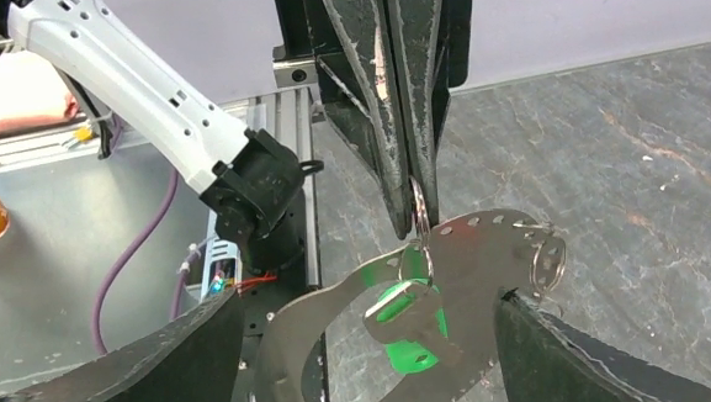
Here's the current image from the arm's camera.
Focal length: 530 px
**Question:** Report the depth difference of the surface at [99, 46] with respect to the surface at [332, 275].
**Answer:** -13 cm

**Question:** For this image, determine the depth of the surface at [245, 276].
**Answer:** 56 cm

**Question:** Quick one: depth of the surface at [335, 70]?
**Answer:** 20 cm

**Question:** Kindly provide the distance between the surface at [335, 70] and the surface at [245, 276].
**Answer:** 40 cm

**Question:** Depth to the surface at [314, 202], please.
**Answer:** 64 cm

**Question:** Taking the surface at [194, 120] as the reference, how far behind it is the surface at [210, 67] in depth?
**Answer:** 32 cm

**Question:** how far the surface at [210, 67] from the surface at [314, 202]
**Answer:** 28 cm

